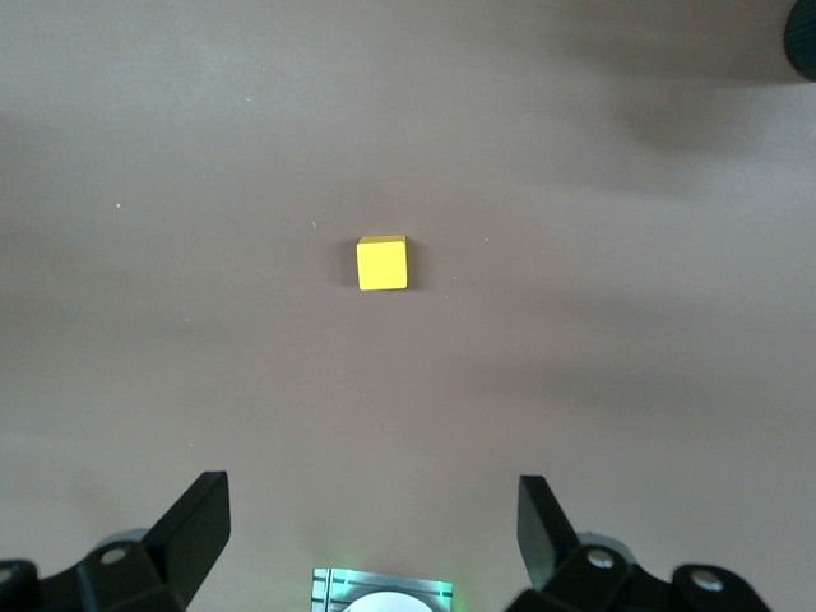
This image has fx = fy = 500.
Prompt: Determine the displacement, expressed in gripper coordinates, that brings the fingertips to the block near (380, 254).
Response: Left by 0.7in, up by 2.9in and forward by 14.2in

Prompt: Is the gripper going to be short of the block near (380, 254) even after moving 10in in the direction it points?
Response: Yep

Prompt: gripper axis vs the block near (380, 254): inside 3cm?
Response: Nope

